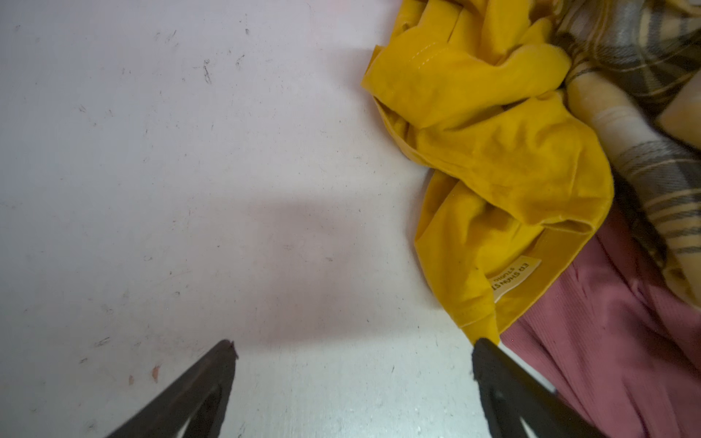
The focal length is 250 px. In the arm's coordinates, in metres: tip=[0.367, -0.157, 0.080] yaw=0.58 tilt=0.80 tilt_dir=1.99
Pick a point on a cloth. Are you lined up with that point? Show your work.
Cloth: at (468, 72)
Spot straight below the gripper: (332, 335)
Offset right in the image ≈ 0.063 m
Offset up in the image ≈ 0.126 m
Image right, in the arm's axes = (cos(yaw), sin(yaw)) = (cos(0.58), sin(0.58)) = (0.836, 0.548)
Image up, in the arm's axes = (-sin(yaw), cos(yaw)) = (-0.548, 0.836)
Move = offset right × image right + offset up × image up = 0.063 × (0.836, 0.548) + 0.126 × (-0.548, 0.836) = (-0.016, 0.140) m
Target = tip + move = (0.367, -0.157) + (-0.016, 0.140) = (0.351, -0.017) m
Length of the move = √((-0.016)² + 0.140²) = 0.141 m
Lined up (within 0.02 m)? 0.141 ≥ 0.02, so no
